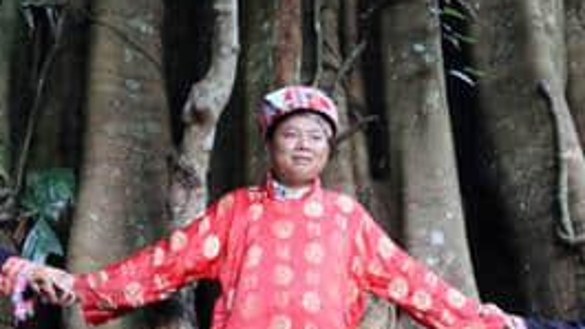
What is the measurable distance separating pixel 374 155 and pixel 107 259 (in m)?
1.14

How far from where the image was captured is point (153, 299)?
13.3 feet

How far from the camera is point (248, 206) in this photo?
4.09 meters

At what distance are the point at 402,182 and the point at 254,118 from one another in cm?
58

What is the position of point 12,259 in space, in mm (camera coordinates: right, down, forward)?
(-813, 276, 3985)

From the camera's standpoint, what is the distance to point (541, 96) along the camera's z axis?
16.6 ft

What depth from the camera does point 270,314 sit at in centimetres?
389

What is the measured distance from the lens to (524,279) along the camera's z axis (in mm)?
4939

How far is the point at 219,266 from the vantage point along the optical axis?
13.3 ft

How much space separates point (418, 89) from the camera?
196 inches

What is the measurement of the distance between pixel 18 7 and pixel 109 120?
2.38ft

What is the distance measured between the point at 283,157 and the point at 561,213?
50.3 inches

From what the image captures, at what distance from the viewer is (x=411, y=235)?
186 inches

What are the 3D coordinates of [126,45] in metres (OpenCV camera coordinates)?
(-0.62, -0.45, 5.17)

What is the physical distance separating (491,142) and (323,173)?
2.31 ft

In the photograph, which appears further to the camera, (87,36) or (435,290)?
(87,36)

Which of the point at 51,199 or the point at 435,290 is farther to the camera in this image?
the point at 51,199

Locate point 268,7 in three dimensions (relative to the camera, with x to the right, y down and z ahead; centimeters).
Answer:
(-9, -57, 498)

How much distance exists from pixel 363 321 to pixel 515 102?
1162 mm

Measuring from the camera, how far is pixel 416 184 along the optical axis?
482 centimetres

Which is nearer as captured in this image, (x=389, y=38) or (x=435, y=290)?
(x=435, y=290)
